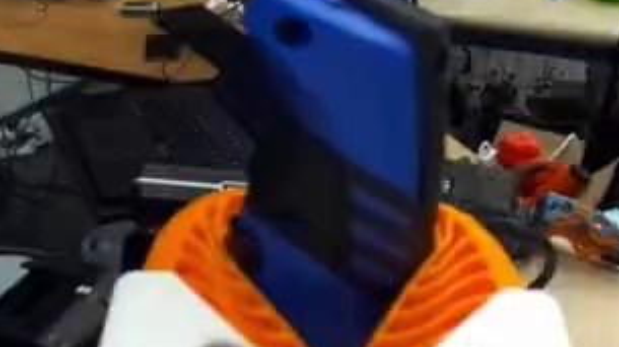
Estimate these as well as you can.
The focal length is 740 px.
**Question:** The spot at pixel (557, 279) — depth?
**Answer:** 77 centimetres

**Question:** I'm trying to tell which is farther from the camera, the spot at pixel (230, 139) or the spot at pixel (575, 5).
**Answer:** the spot at pixel (575, 5)

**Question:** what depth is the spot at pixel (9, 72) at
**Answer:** 281 centimetres

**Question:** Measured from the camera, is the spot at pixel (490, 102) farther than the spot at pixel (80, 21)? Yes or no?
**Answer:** yes

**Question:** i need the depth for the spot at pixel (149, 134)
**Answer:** 101 centimetres

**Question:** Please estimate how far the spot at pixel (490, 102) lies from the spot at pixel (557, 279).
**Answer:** 207 centimetres

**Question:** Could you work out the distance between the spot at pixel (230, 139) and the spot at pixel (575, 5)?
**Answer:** 166 centimetres

